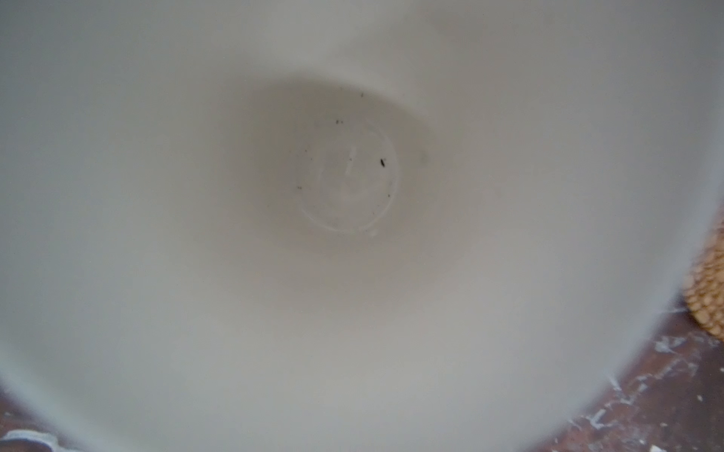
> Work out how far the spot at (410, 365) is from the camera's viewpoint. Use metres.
0.145
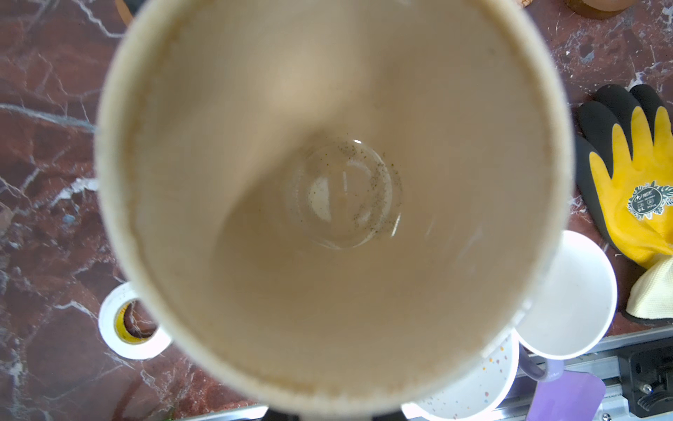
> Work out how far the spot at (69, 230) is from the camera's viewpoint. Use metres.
0.239
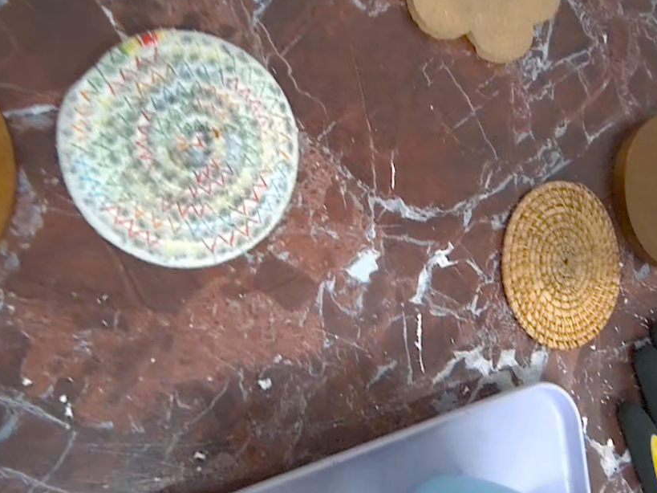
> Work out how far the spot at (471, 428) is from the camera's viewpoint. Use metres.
0.323
